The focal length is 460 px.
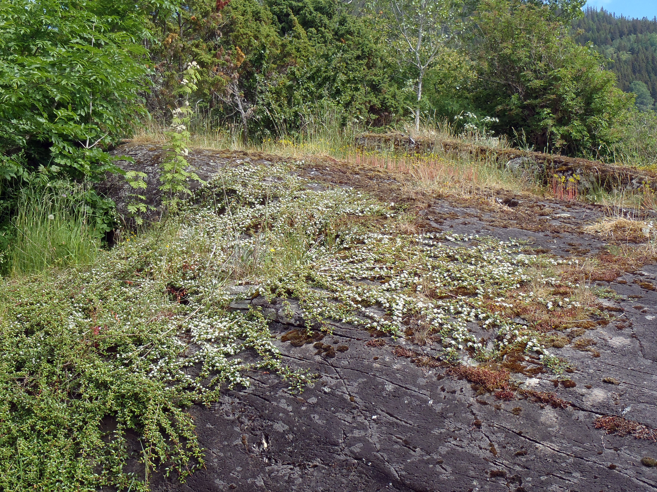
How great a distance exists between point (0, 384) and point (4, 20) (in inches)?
164

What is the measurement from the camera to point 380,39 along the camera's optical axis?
1602cm

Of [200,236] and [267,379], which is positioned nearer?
[267,379]

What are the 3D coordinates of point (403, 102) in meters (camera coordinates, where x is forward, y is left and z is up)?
(11.72, -1.91, 3.65)

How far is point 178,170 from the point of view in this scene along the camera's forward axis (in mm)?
5488

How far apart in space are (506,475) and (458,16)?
19.2 meters

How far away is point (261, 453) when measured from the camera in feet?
7.93

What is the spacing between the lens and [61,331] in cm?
310

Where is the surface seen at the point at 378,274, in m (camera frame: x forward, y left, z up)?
(3.81, -0.41, -0.24)

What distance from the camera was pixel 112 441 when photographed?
96.4 inches

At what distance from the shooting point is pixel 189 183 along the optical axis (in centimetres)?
578

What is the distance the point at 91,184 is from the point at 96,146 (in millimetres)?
642

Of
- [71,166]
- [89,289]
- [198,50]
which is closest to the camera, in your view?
[89,289]

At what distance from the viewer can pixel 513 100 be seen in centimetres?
1114

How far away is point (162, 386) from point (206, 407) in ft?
0.95

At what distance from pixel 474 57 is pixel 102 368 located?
1358cm

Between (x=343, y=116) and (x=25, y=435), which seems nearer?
(x=25, y=435)

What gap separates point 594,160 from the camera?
26.8 feet

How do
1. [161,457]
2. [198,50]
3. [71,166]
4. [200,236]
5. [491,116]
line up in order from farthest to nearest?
1. [491,116]
2. [198,50]
3. [71,166]
4. [200,236]
5. [161,457]

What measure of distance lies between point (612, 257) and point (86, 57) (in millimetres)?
5714

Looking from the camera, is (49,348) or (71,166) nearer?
(49,348)

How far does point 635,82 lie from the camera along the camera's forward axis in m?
67.7

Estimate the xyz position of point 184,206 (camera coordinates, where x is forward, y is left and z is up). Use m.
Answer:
(5.35, 1.67, 0.46)
